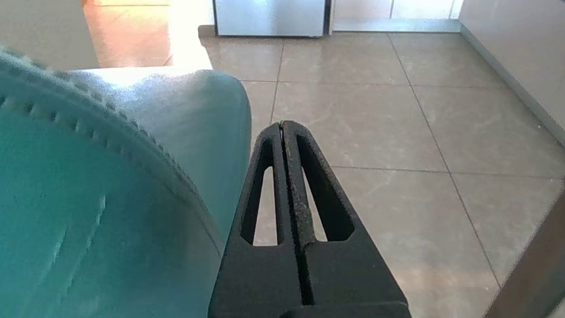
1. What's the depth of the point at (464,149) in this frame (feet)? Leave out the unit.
4.5
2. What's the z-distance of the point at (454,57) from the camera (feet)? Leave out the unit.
6.3
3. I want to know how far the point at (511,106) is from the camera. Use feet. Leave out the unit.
5.2
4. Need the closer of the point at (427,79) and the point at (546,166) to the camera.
point at (546,166)
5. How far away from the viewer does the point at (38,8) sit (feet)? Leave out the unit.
2.4
